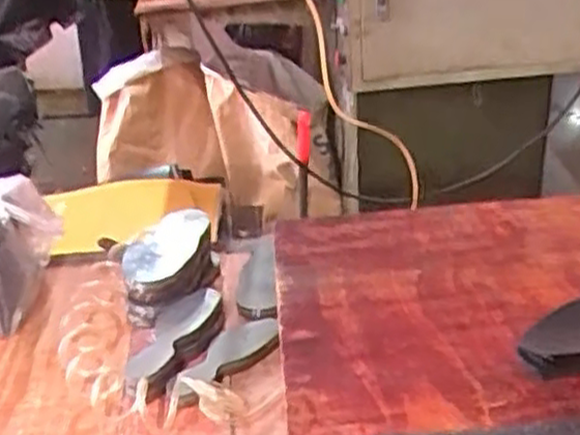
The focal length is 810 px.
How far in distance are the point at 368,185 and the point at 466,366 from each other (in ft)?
6.356

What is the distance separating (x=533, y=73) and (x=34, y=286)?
1.205 m

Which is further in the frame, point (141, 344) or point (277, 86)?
point (277, 86)

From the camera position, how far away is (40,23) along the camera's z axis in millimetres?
1110

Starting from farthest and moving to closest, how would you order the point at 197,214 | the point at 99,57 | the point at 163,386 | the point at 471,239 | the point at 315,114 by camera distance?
the point at 99,57
the point at 315,114
the point at 197,214
the point at 163,386
the point at 471,239

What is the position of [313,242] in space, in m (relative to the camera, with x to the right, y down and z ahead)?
(0.027, 0.030, 0.953)

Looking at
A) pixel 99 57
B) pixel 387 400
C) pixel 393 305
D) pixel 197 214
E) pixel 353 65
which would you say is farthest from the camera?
pixel 99 57

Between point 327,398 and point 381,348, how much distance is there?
0.094 m

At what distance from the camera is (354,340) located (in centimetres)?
78.6

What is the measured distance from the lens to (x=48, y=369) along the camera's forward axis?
1.114m

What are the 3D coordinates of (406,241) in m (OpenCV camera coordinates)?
(0.137, 0.029, 0.953)

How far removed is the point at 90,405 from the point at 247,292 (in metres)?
0.288

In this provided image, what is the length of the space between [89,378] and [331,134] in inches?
62.19

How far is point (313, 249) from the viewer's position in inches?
37.13

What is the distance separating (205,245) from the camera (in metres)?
1.297

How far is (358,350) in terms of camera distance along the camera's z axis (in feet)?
2.546

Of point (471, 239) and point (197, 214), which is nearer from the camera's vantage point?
point (471, 239)

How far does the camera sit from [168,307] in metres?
1.165

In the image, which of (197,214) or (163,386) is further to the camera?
(197,214)

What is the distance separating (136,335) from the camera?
118.7 cm

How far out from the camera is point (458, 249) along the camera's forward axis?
0.920 meters

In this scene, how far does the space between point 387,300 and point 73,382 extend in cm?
48.2

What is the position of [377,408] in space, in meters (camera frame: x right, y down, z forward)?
(0.073, 0.161, 0.681)
